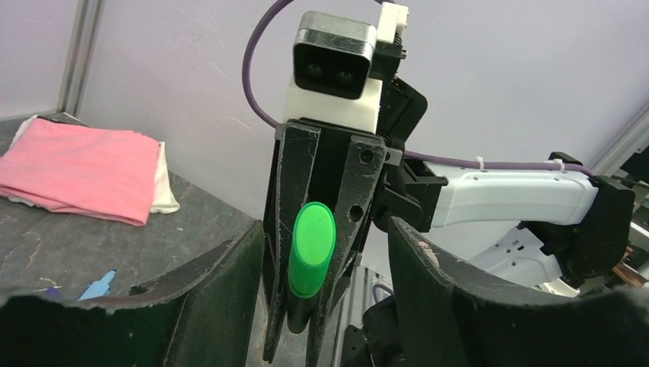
Suppose the blue marker at column 100, row 286 doesn't move. Would the green cap at column 314, row 229 have to travel farther from the camera or closer to the camera to reach it?
A: farther
B: closer
A
Assuming the gripper stays put, which way should the blue marker at column 100, row 286 be moved to align with it? Select left or right.
A: right
B: left
A
In the photo, does the blue marker at column 100, row 286 lie right or left of the green cap at column 314, row 229?
A: right
B: left
B
Toward the green cap at column 314, row 229 in the image: is the blue marker at column 100, row 286 moved up or down?
A: down
B: up
B
